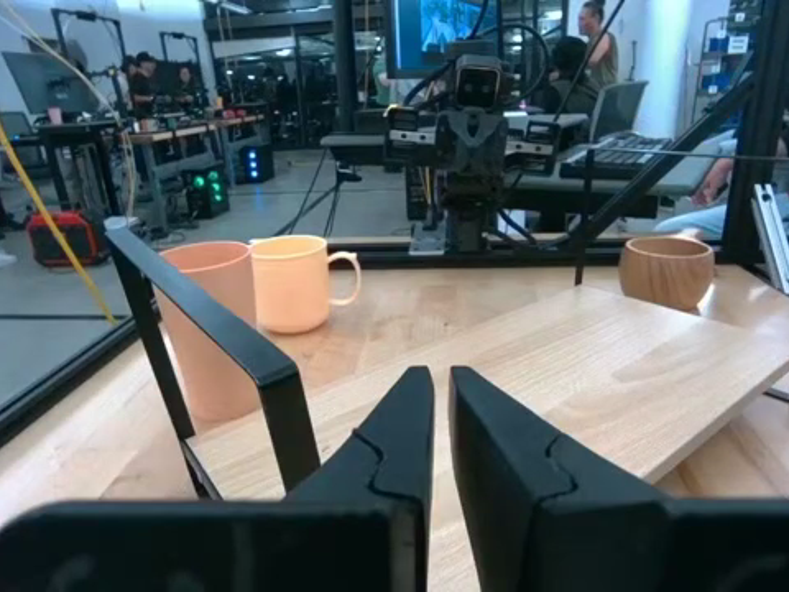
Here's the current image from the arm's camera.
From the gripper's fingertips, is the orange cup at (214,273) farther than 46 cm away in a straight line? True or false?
false
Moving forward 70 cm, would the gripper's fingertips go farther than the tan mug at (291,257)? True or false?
true
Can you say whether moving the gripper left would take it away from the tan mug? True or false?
false
